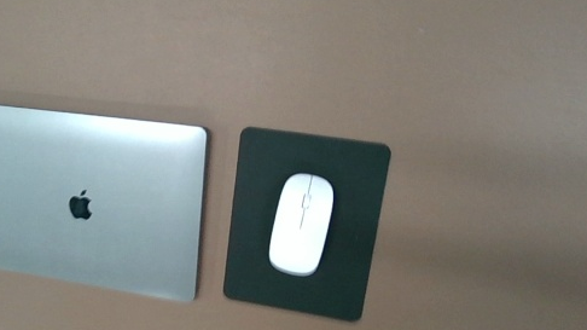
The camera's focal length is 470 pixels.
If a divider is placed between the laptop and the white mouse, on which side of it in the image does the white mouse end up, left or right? Right
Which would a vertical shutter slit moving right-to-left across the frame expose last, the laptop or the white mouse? The laptop
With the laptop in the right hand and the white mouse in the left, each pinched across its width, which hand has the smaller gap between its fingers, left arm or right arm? Left arm
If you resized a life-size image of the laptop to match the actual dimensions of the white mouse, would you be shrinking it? Yes
